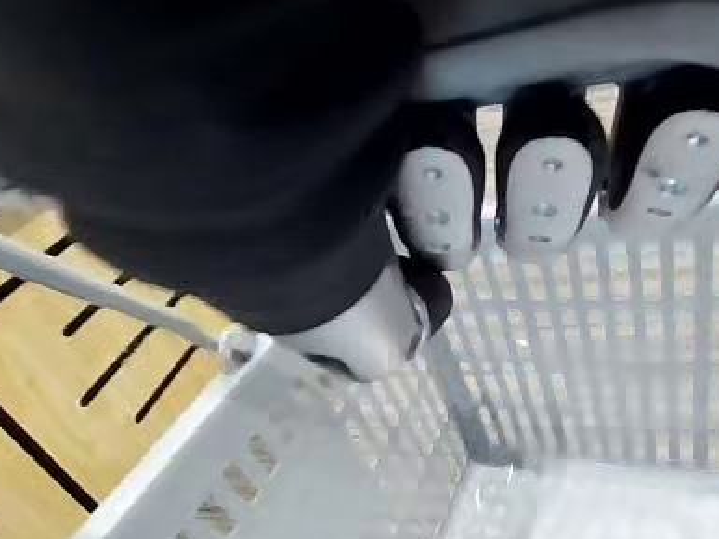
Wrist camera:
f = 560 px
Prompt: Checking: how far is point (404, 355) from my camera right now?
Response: 10.9 centimetres

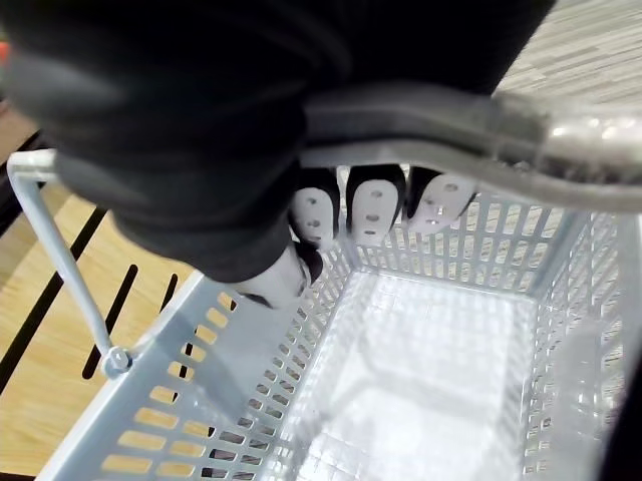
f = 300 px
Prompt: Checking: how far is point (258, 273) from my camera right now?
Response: 8.6 centimetres

